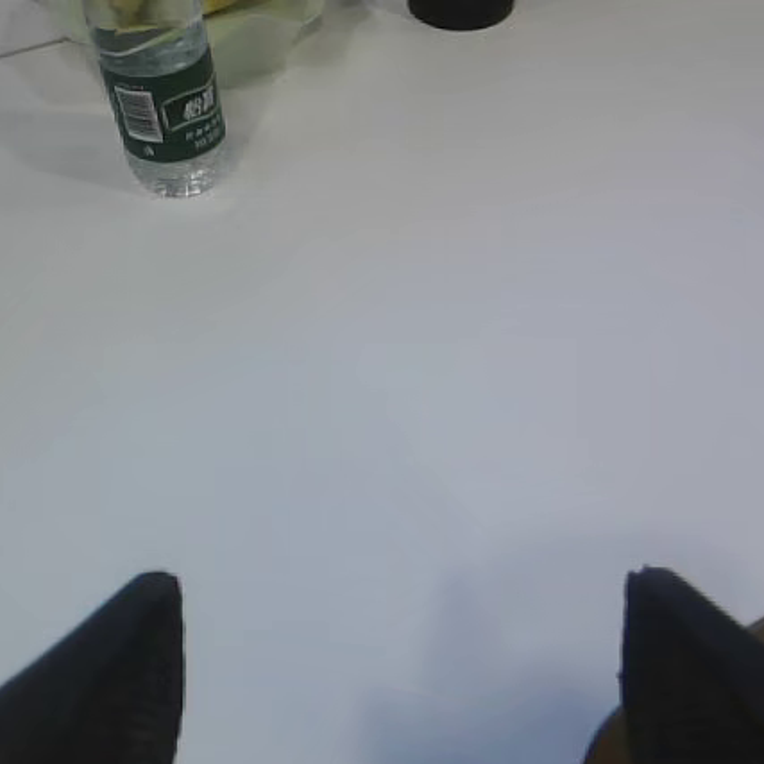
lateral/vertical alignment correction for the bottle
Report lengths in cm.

12.4 left; 7.6 up

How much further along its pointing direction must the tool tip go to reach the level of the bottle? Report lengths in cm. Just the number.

38.6

